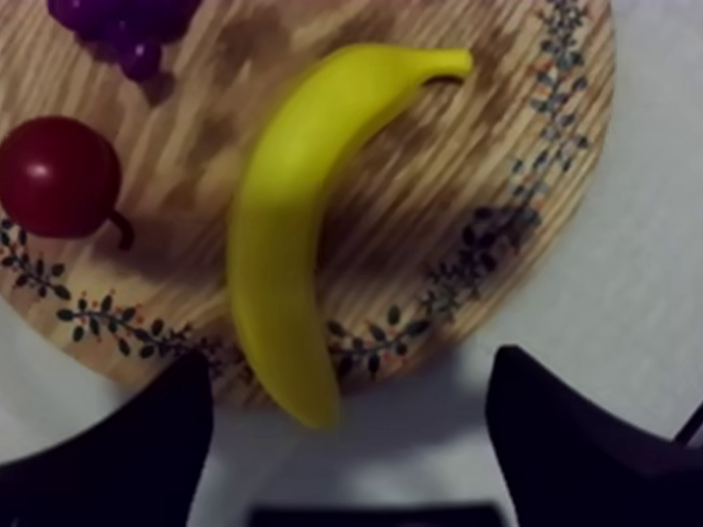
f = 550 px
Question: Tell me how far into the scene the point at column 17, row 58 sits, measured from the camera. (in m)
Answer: 0.210

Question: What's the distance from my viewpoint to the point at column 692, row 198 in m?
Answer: 0.221

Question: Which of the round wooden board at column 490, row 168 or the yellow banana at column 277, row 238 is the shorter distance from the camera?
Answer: yellow banana

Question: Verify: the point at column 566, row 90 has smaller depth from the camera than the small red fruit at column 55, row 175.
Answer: No.

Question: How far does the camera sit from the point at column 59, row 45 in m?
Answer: 0.213

